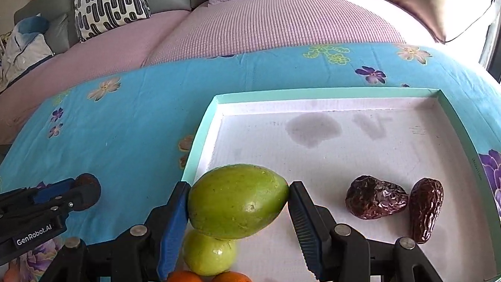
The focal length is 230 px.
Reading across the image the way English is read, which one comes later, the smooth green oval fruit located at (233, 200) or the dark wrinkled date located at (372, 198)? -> the dark wrinkled date
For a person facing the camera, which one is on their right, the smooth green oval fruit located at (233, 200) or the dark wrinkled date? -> the smooth green oval fruit
